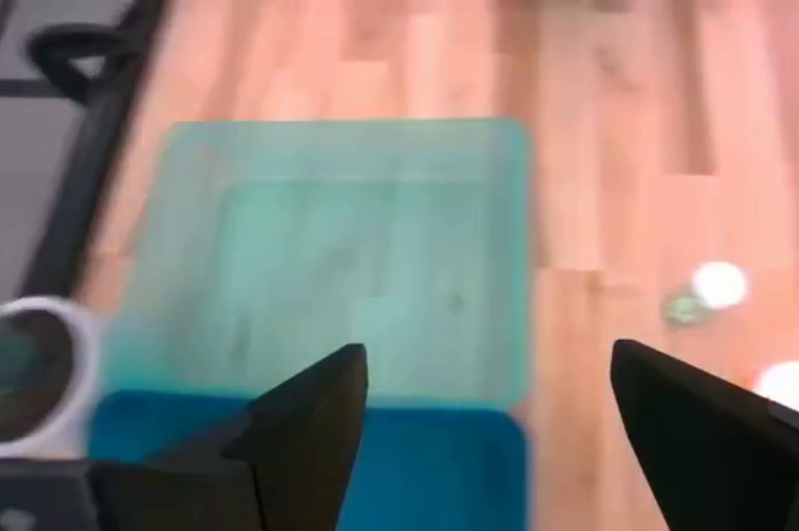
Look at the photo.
Needed: the hand-frame displacement taking the fingertips to the white cap seen at 795,384. Answer in a sentence.
The fingertips need to go 0.175 m right, 0.084 m down and 0.125 m forward.

